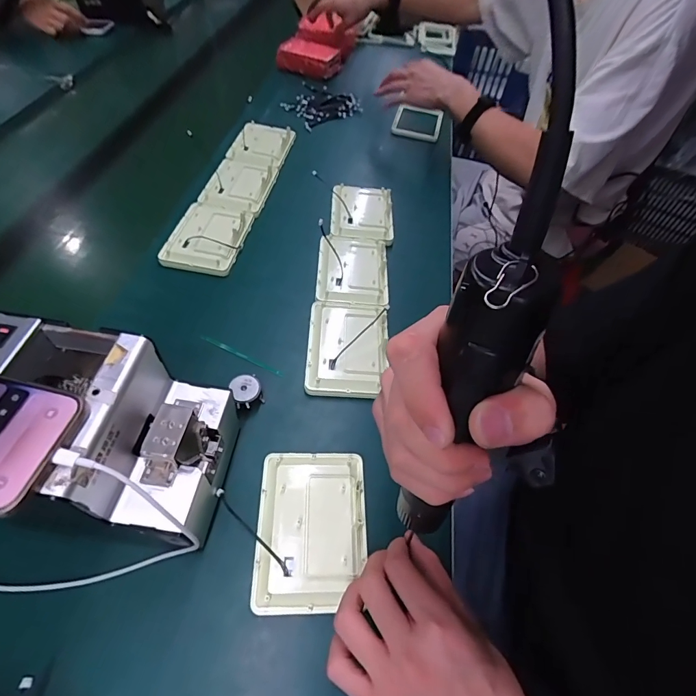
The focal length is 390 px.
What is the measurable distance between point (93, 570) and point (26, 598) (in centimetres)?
4.8

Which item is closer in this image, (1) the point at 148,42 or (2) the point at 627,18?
(2) the point at 627,18

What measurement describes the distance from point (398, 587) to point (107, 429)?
8.91 inches

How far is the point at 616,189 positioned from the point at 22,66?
144.0 cm

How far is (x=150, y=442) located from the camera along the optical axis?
298 millimetres

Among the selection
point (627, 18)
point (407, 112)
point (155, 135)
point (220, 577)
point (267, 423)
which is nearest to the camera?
point (220, 577)

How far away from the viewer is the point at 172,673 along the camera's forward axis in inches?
11.86

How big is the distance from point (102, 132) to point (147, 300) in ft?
2.967

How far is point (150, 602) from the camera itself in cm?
32.4

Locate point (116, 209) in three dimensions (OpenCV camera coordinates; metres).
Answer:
(-0.732, -0.437, 1.238)

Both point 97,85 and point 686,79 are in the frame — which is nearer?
point 686,79

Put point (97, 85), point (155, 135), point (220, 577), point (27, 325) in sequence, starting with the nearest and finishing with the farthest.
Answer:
point (27, 325), point (220, 577), point (97, 85), point (155, 135)

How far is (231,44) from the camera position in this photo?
3.978 ft

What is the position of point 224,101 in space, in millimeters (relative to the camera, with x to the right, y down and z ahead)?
(-393, -785, 1244)

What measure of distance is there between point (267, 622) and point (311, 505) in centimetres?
9.5

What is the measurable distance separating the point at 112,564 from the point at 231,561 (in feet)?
0.325

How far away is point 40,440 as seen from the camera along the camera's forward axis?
0.790ft

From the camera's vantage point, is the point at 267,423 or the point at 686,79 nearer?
the point at 267,423

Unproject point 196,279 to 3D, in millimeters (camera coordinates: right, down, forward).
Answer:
(-211, -95, 543)

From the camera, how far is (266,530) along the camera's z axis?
1.157 ft

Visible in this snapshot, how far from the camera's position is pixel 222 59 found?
3.968ft

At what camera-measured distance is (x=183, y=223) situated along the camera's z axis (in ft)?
1.894

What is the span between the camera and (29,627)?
0.305 metres
